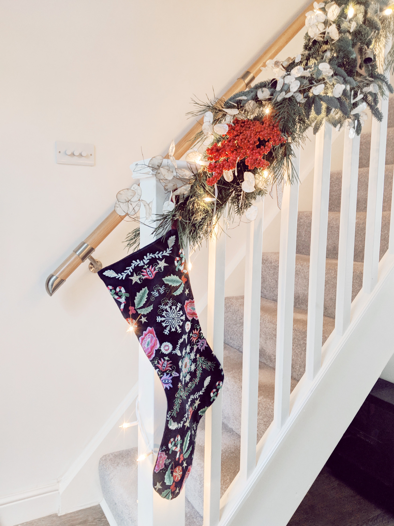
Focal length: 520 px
**I'm wondering how far the white spindle at [250, 343] is from the christmas stocking at [167, 348]. I need it in meters.**
0.25m

**I'm wondering how far pixel [343, 289] is from the white light switch plate at [75, 153]. I need it in meters.**
0.94m

**I'm wondering how far pixel [183, 123] is from pixel [136, 131]. I need it in meters.**
0.19m

**Find the depth of the white light switch plate. I need it in meters.**
1.67m

**So how far away from us is the white spindle at [250, 343] in this picture in meters?**
1.27m

**I want to know how far pixel [252, 47] is from the camera. I need it in meters.**
1.97m

**How far does the christmas stocking at [167, 348] lie from the point of view of this shot in meters?**
1.12m

**Determine whether pixel [136, 131] is located at a distance greater than 0.76m from the camera. (yes/no)**
yes

